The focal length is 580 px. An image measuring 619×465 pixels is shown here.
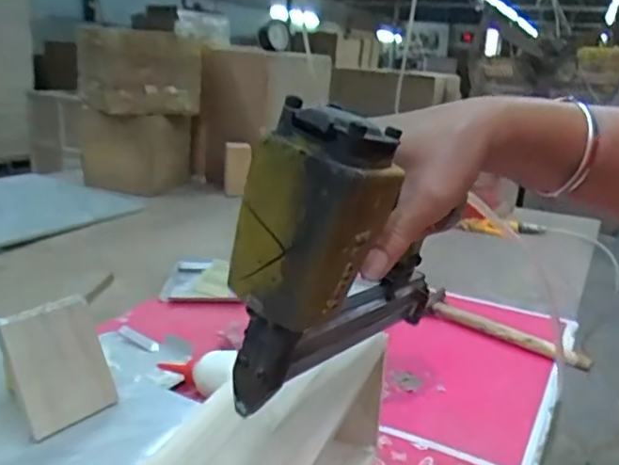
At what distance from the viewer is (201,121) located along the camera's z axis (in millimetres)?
1509

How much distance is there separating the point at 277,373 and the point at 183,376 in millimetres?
390

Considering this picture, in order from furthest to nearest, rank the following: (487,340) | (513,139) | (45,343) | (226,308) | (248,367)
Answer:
(226,308) → (487,340) → (45,343) → (513,139) → (248,367)

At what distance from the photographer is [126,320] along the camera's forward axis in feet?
2.651

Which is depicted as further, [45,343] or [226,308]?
[226,308]

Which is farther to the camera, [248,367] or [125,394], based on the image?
[125,394]

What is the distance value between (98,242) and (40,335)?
58.6cm

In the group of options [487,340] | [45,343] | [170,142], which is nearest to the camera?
[45,343]

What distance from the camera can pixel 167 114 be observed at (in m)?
1.470

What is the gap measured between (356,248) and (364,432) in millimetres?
320

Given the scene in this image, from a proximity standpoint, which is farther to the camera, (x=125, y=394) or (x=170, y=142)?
(x=170, y=142)

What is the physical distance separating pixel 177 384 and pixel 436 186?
456 millimetres

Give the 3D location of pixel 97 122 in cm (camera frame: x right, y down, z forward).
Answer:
(-51.5, -26.6, 140.6)

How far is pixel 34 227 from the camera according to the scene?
1245 millimetres

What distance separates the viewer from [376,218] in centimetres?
28.2

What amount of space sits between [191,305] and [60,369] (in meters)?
0.330

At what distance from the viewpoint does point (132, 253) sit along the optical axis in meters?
1.098

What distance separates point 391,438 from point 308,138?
1.390 feet

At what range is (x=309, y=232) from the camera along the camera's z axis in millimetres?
262

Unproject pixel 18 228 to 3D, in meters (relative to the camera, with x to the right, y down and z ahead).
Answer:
(-0.616, -0.009, 1.229)

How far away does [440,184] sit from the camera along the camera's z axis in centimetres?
32.6

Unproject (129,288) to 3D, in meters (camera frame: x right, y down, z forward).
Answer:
(-0.295, 0.091, 0.954)

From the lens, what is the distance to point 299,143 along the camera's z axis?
258mm
